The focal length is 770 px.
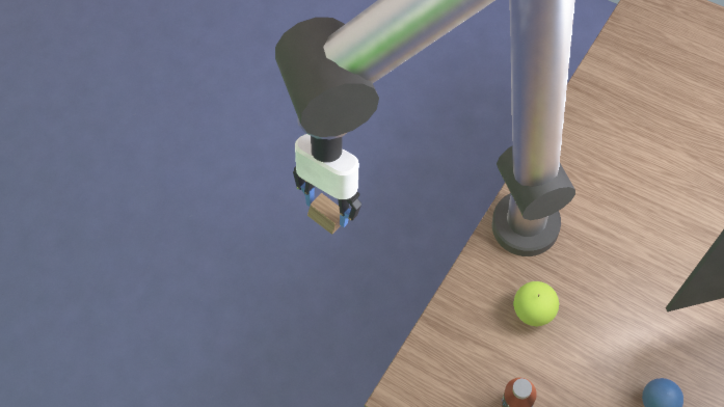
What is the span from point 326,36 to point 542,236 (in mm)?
692

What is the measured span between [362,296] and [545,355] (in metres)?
0.914

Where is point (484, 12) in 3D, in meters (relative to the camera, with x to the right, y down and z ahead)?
(0.427, -0.664, 2.650)

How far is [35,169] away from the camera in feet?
8.276

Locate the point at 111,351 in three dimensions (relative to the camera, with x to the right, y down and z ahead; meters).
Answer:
(-0.707, 0.419, 2.209)

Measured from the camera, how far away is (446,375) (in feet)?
4.459

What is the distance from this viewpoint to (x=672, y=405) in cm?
123.7

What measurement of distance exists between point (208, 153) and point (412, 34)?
68.09 inches

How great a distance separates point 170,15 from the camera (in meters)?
2.778

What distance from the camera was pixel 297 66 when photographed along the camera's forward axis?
90.3 cm

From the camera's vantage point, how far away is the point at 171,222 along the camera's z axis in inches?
93.83

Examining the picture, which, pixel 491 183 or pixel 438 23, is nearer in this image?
pixel 438 23

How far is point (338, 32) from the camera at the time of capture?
2.944ft

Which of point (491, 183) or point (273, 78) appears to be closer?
point (491, 183)

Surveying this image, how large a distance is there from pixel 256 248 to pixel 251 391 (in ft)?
1.411

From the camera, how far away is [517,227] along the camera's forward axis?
1.412m

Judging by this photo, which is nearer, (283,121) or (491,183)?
(491,183)
